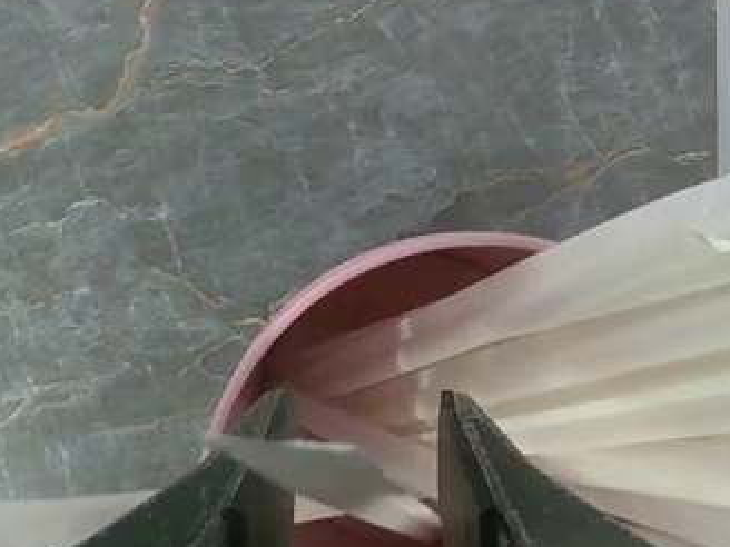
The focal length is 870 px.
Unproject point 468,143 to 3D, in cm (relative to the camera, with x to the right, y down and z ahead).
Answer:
(3.8, -4.7, 31.7)

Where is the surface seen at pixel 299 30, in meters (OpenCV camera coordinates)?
(-0.023, -0.087, 0.314)

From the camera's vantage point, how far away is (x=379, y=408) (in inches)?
8.91

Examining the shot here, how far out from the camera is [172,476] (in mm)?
312

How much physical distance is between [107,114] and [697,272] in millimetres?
238

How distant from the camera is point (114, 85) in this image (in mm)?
311

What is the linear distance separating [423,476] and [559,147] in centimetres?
15.4

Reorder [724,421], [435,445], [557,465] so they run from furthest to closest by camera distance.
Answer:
[435,445], [557,465], [724,421]

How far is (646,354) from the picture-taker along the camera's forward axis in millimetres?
148

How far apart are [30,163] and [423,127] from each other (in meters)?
0.140

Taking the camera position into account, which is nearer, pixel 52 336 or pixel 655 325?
pixel 655 325

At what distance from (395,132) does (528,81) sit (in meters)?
0.053

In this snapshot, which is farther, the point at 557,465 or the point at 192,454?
the point at 192,454

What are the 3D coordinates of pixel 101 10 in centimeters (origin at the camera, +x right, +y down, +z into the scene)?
(-9.3, -9.3, 31.1)

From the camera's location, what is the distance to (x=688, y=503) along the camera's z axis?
0.162 m

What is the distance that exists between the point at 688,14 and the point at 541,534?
28.4 centimetres

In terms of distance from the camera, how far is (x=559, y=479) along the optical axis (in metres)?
0.191

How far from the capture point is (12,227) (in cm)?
30.9

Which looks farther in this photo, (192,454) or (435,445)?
(192,454)

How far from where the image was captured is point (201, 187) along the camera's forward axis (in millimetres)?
312

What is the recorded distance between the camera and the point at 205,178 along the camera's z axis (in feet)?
1.025

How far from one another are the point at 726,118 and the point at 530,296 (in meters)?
0.208

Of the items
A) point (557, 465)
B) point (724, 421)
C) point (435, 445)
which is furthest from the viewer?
point (435, 445)
